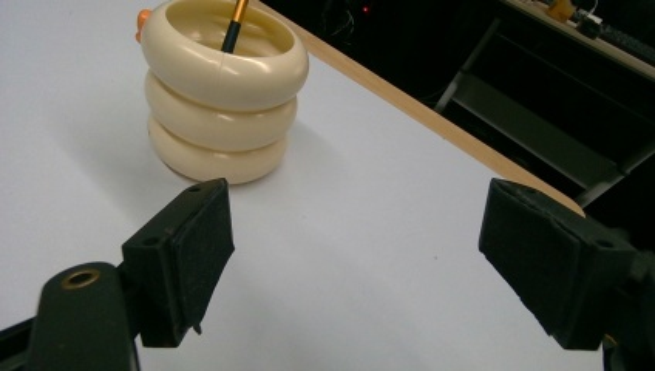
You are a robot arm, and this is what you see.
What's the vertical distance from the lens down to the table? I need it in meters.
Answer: about 0.193 meters
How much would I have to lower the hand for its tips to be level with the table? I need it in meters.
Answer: about 0.113 meters
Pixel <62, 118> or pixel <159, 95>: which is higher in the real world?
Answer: pixel <159, 95>
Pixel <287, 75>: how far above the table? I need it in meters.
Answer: about 0.092 meters
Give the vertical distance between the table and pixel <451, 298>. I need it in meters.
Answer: about 0.000 meters
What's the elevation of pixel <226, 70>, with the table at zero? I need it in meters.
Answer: about 0.093 meters
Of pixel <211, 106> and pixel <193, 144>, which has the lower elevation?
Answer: pixel <193, 144>
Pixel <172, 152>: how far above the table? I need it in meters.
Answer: about 0.025 meters
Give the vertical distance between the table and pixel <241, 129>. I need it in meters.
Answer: about 0.059 meters
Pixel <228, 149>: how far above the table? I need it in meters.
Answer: about 0.042 meters
